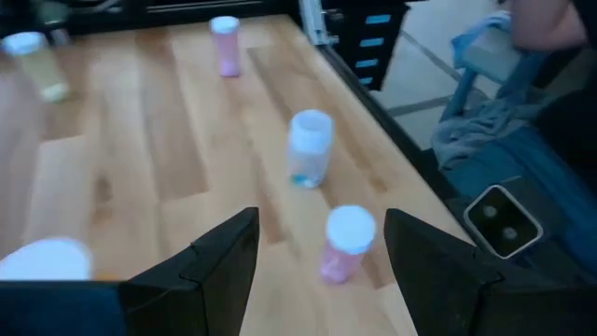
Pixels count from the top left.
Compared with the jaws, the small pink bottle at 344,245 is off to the right.
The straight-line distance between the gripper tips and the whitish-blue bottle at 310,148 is 12 centimetres.
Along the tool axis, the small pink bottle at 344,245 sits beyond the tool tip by 4 centimetres.
